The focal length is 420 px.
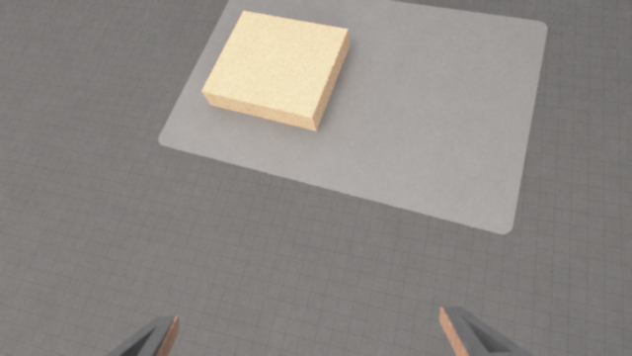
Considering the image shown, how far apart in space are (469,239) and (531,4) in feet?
0.87

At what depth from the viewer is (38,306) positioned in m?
0.39

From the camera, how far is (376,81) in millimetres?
432

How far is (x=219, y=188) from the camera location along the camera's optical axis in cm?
41.1

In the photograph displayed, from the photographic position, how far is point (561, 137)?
38.1cm

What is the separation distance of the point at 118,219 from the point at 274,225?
15.6 centimetres

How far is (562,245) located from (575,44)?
0.680 ft

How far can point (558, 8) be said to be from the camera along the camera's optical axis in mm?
436

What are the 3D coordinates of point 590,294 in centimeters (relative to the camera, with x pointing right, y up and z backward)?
(21.2, -9.0, -32.8)

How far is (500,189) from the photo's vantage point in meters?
0.37

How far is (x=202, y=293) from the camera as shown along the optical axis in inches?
14.67

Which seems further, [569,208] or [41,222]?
[41,222]

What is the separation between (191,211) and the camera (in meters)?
0.41

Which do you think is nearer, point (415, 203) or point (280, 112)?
point (415, 203)

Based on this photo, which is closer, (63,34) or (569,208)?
(569,208)

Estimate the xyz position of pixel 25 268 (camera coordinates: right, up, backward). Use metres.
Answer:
(-0.280, -0.087, -0.408)

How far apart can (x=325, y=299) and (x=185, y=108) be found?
0.25 metres
